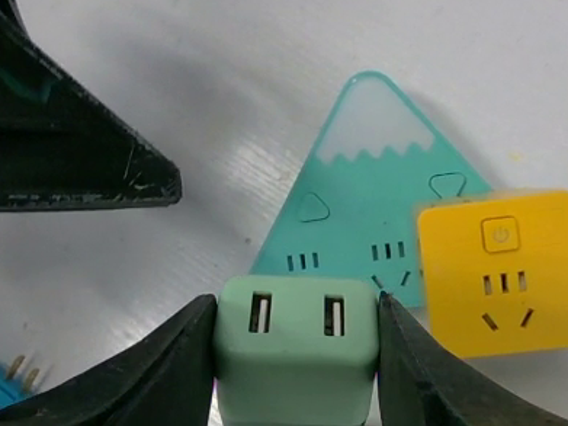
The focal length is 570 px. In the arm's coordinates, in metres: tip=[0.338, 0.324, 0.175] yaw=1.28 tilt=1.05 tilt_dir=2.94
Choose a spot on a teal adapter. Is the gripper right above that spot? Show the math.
Teal adapter: pixel (297, 340)
Spot straight below the gripper: (296, 310)
Offset right in the image ≈ 0.003 m
Offset up in the image ≈ -0.007 m
Image right, in the arm's axes = (cos(yaw), sin(yaw)) = (cos(1.28), sin(1.28)) = (0.287, 0.958)
Image up, in the arm's axes = (-sin(yaw), cos(yaw)) = (-0.958, 0.287)
Move = offset right * image right + offset up * image up = 0.003 * (0.287, 0.958) + (-0.007) * (-0.958, 0.287) = (0.008, 0.001) m
Goal = tip + move = (0.338, 0.324) + (0.008, 0.001) = (0.346, 0.325) m
Distance to move = sqrt(0.008^2 + 0.001^2) = 0.008 m
Lined up (within 0.02 m)? 0.008 < 0.02, so yes
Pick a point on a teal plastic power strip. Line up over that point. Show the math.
Teal plastic power strip: pixel (381, 162)
Spot straight below the gripper: (296, 310)
Offset right in the image ≈ 0.018 m
Offset up in the image ≈ 0.076 m
Image right, in the arm's axes = (cos(yaw), sin(yaw)) = (cos(1.28), sin(1.28)) = (0.287, 0.958)
Image up, in the arm's axes = (-sin(yaw), cos(yaw)) = (-0.958, 0.287)
Move = offset right * image right + offset up * image up = 0.018 * (0.287, 0.958) + 0.076 * (-0.958, 0.287) = (-0.068, 0.039) m
Goal = tip + move = (0.338, 0.324) + (-0.068, 0.039) = (0.270, 0.363) m
Distance to move = sqrt((-0.068)^2 + 0.039^2) = 0.078 m
Lined up before moving (within 0.02 m)? 0.078 >= 0.02, so no
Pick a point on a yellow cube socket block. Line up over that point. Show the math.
Yellow cube socket block: pixel (503, 258)
Spot straight below the gripper: (296, 310)
Offset right in the image ≈ 0.064 m
Offset up in the image ≈ 0.022 m
Image right, in the arm's axes = (cos(yaw), sin(yaw)) = (cos(1.28), sin(1.28)) = (0.287, 0.958)
Image up, in the arm's axes = (-sin(yaw), cos(yaw)) = (-0.958, 0.287)
Move = offset right * image right + offset up * image up = 0.064 * (0.287, 0.958) + 0.022 * (-0.958, 0.287) = (-0.003, 0.068) m
Goal = tip + move = (0.338, 0.324) + (-0.003, 0.068) = (0.335, 0.392) m
Distance to move = sqrt((-0.003)^2 + 0.068^2) = 0.068 m
Lined up before moving (within 0.02 m)? 0.068 >= 0.02, so no
